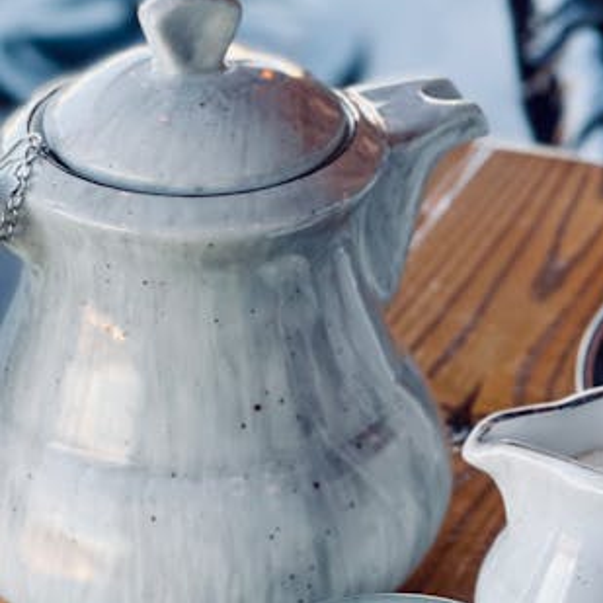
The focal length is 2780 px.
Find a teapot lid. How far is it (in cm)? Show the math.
Pixel: (194, 106)
Endpoints: (45, 106), (346, 110)
Span in pixels = sqrt((346 - 45)^2 + (110 - 106)^2) = 301 px
Real span: about 8.1 cm
Distance = focal length * real span / span in pixels = 2780 * 8.1 / 301 = 74.8 cm
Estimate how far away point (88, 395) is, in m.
0.767
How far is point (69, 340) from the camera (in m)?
0.764
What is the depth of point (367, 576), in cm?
79.9
